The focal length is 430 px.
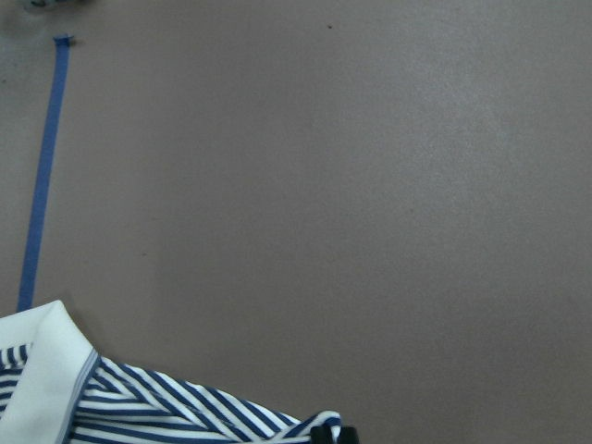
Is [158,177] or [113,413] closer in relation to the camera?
[113,413]

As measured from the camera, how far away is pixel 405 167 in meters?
0.233

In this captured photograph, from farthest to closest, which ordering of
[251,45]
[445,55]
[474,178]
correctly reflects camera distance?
[251,45] > [445,55] > [474,178]

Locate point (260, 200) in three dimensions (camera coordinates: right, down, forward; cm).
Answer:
(-2.1, -1.1, 24.1)

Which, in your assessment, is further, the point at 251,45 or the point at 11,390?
the point at 251,45

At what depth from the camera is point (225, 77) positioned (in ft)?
0.879

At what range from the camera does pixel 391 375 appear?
206 mm

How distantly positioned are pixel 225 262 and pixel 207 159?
0.064 meters

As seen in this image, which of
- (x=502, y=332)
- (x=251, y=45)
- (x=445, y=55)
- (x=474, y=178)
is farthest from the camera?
(x=251, y=45)

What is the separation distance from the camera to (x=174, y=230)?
0.803 feet

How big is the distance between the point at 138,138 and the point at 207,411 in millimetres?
164

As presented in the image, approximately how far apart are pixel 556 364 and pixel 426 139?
0.127 m

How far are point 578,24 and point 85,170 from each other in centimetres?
30.1

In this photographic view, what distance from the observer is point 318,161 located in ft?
0.792

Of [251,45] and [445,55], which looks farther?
[251,45]

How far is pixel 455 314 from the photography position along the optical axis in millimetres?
209

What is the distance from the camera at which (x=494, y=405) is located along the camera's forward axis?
0.196 metres

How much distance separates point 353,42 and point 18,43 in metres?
0.237

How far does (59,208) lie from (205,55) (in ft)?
0.432

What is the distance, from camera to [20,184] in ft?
0.887

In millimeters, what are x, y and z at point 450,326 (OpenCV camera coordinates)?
(75, 51, 208)

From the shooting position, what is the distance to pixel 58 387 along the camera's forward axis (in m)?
0.227

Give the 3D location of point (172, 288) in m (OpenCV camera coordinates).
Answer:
(-0.069, 0.037, 0.236)
